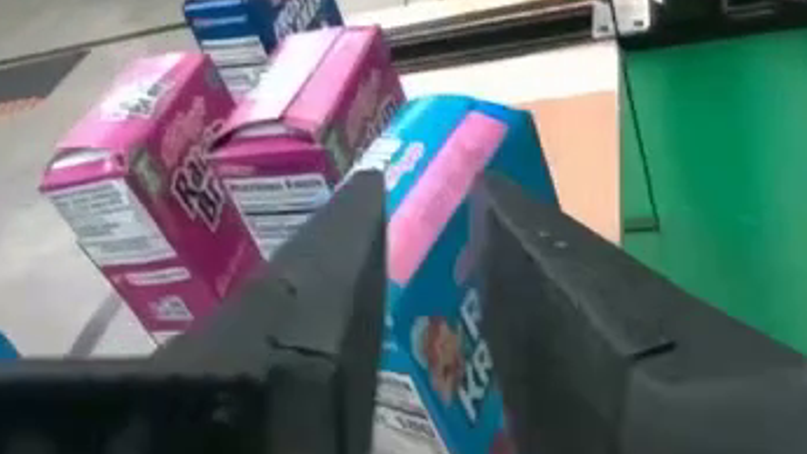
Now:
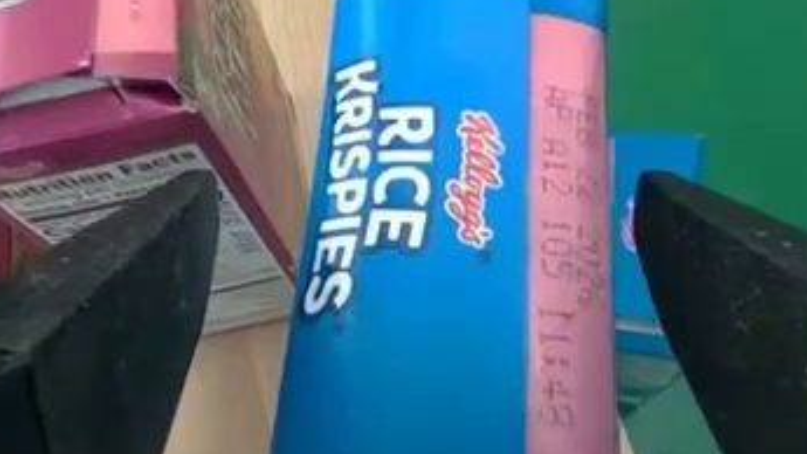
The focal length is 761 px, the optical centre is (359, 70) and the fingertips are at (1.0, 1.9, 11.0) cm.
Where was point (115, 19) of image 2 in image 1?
[300, 103]
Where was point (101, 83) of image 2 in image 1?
[284, 130]
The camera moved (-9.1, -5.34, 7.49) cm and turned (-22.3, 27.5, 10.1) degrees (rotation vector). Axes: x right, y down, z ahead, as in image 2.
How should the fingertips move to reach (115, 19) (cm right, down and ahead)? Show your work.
Match in image 1: (300, 103)
Lens distortion: small
Corrected for the turn = (300, 103) rotated by (22.3, -27.5, -10.1) degrees = (-159, -180)
Parallax in x = -159 − 115 = -274 px
Pixels from centre = -159 − 359 = -518 px
Depth = (focal length × move right − pixels from centre × move ahead) / parallax = (761 × (-9.1) − (-518) × 7.49) / (-274) = (-6925.1 − (-3879.82)) / (-274) = -3045.28 / (-274) = 11.1 cm
Right of the camera = (x − centre x) × depth / focal length = (115 − 359) × 11.1 / 761 = -3.6 cm
Down from the camera = (y − centre y) × depth / focal length = (19 − 70) × 11.1 / 761 = -0.7 cm
Offset = (right, down, depth) − fingertips = (-3.6, -0.7, 11.1) − (1.0, 1.9, 11.0) = (-4.6, -2.6, 0.1) cm
Would closing now pinch that exact spot? no
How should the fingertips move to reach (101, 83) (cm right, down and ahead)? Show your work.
Match in image 1: (284, 130)
Lens distortion: small
Corrected for the turn = (284, 130) rotated by (22.3, -27.5, -10.1) degrees = (-170, -142)
Parallax in x = -170 − 101 = -271 px
Pixels from centre = -170 − 359 = -529 px
Depth = (focal length × move right − pixels from centre × move ahead) / parallax = (761 × (-9.1) − (-529) × 7.49) / (-271) = (-6925.1 − (-3962.21)) / (-271) = -2962.89 / (-271) = 10.9 cm
Right of the camera = (x − centre x) × depth / focal length = (101 − 359) × 10.9 / 761 = -3.7 cm
Down from the camera = (y − centre y) × depth / focal length = (83 − 70) × 10.9 / 761 = 0.2 cm
Offset = (right, down, depth) − fingertips = (-3.7, 0.2, 10.9) − (1.0, 1.9, 11.0) = (-4.7, -1.7, -0.1) cm
Would closing now pinch that exact spot? maybe
